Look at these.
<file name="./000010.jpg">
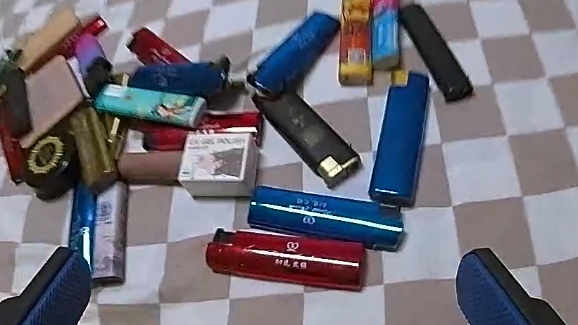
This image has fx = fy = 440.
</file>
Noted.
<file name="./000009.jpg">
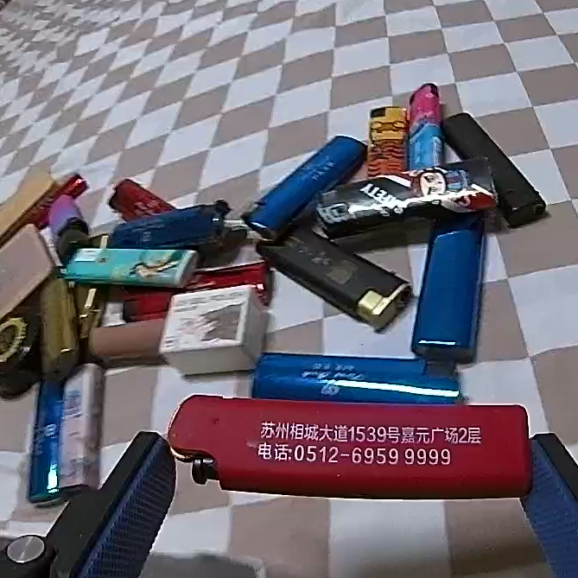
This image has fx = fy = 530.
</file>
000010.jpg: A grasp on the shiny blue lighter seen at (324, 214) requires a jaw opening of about 22 mm.
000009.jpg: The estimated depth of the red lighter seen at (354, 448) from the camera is 108 mm.
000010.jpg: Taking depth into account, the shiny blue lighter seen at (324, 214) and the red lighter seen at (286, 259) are 29 mm apart.
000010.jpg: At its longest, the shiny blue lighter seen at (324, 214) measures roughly 82 mm.
